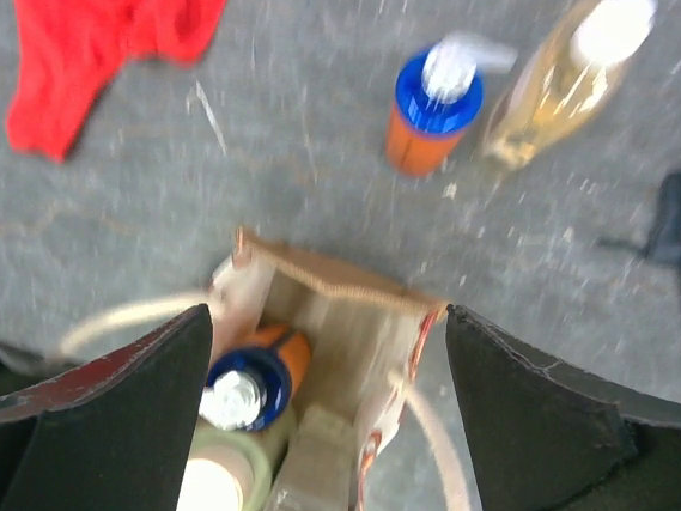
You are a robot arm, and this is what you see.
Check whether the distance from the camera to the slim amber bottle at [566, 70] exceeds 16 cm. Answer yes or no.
Yes

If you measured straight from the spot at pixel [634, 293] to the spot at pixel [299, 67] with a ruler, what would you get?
36.3 cm

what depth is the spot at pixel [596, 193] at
41.8 cm

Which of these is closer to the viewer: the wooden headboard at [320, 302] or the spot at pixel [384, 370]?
I can't see the wooden headboard here.

